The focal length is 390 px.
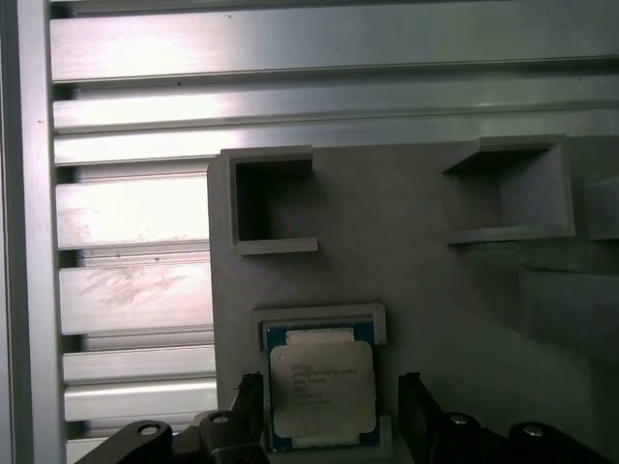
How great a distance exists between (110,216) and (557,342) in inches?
8.05

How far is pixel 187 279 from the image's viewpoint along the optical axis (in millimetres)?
180

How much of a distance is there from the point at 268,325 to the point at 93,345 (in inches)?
3.44

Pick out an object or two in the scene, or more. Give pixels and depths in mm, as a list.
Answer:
- cpu [321, 394]: 157 mm

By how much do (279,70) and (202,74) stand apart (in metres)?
0.037

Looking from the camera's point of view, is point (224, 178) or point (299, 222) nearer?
point (224, 178)

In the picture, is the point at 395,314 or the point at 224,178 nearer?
the point at 224,178

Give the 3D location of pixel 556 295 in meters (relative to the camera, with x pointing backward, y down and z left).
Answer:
(-0.154, 0.024, -0.101)

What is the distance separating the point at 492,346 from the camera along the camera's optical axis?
17.5 centimetres

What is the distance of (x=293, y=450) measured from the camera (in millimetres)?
160

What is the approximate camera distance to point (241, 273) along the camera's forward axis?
0.174m

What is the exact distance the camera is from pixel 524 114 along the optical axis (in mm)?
186

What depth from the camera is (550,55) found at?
186mm

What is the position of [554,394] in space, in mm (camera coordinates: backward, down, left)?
(-175, 73, -114)

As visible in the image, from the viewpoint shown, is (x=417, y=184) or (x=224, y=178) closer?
(x=224, y=178)

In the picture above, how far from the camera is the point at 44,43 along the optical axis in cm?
18.2

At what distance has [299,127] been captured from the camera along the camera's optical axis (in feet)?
0.602

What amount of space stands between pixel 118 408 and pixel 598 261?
0.769ft
